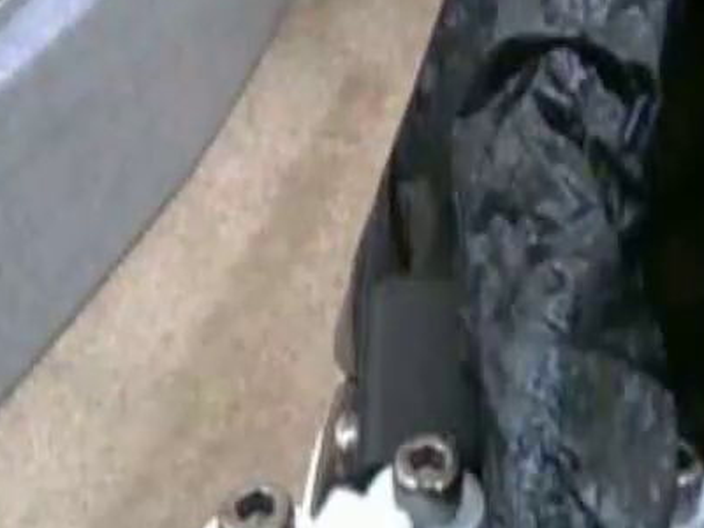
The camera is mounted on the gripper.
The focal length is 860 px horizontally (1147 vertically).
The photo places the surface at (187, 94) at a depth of 70.4 cm.
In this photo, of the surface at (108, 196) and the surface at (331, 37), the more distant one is the surface at (331, 37).
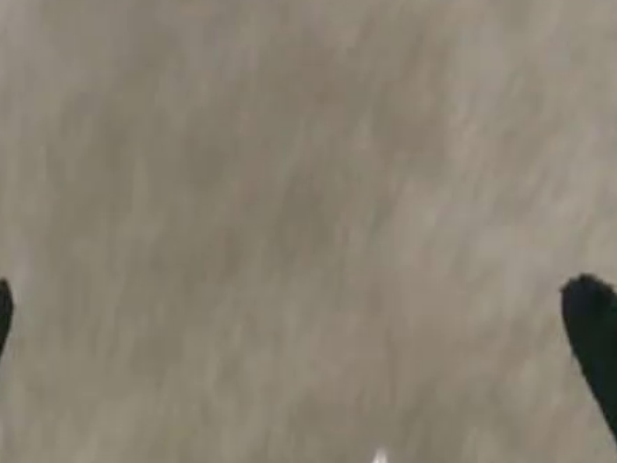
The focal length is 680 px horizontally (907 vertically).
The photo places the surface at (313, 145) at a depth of 44.4 cm.
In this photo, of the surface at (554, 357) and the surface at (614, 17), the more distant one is the surface at (614, 17).
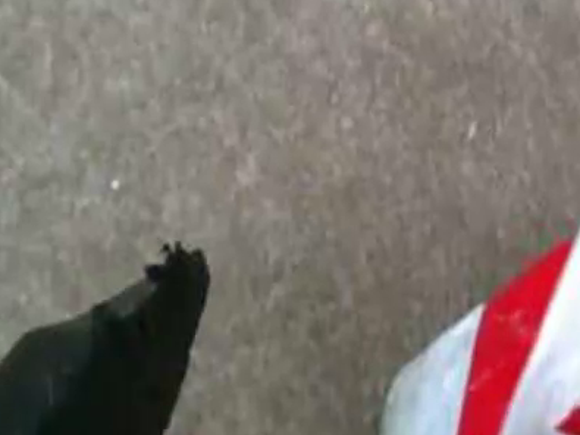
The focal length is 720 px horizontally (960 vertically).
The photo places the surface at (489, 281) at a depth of 16.9 cm.
